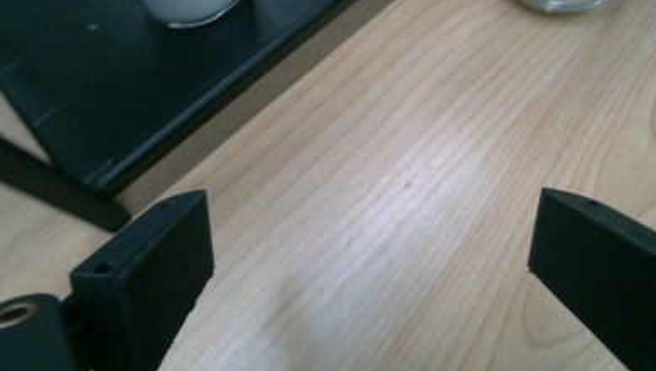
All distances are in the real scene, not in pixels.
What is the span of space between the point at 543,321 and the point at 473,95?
5.11 inches

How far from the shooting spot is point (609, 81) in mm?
216

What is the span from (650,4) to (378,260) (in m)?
0.253

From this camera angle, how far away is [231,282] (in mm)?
184

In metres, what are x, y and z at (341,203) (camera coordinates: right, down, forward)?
(0.007, 0.010, 0.198)

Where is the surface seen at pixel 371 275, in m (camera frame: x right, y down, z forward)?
(0.021, 0.044, 0.179)

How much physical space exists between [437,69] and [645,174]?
126 mm

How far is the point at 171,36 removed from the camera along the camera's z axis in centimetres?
24.4

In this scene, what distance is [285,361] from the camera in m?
0.165

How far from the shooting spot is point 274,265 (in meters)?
0.186

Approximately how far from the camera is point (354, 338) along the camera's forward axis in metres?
0.167

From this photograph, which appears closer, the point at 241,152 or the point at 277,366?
the point at 277,366

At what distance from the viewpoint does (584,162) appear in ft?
0.638

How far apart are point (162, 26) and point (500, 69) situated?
0.225 meters

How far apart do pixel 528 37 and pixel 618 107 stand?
0.227ft

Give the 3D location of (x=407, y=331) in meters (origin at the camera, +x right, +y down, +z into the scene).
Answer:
(0.036, 0.067, 0.167)

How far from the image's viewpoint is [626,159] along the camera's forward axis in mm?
193

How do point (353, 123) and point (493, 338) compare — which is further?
point (353, 123)

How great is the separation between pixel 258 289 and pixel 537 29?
24.0 cm

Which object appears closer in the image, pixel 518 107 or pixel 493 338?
pixel 493 338

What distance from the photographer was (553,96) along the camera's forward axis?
215mm
